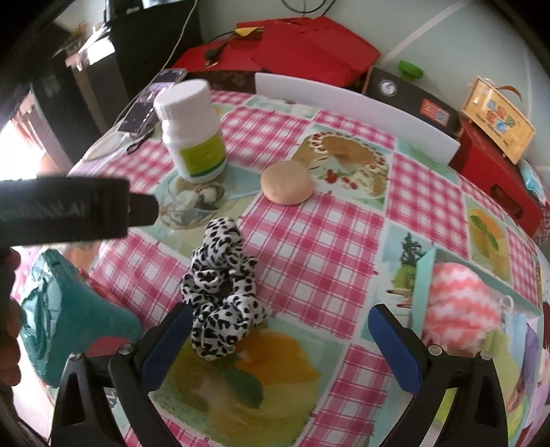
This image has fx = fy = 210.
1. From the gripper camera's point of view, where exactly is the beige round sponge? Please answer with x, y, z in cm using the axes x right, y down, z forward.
0.7, -5.3, 18.5
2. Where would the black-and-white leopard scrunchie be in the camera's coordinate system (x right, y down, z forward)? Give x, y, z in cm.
-3.7, 2.8, 13.1
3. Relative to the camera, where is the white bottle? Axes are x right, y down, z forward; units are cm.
-7.2, -9.0, 14.9
